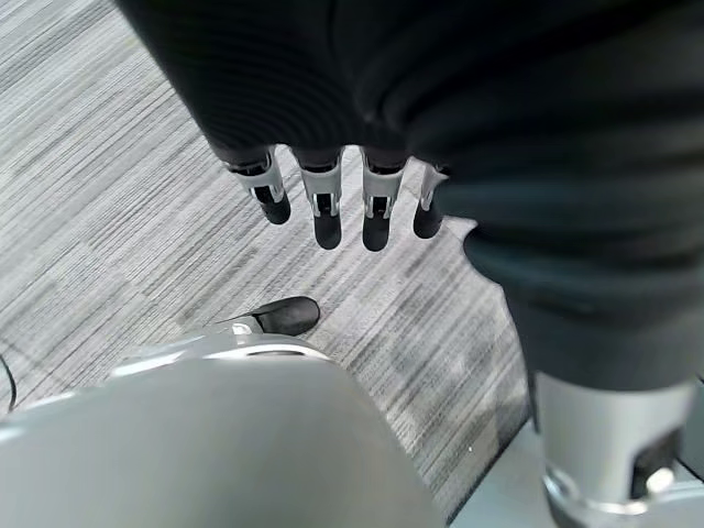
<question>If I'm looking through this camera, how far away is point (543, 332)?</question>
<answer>Looks like 7.1 centimeters.</answer>
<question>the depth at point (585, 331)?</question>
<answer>That's 6.5 centimeters.</answer>
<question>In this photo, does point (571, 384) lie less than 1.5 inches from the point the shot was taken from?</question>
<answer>no</answer>
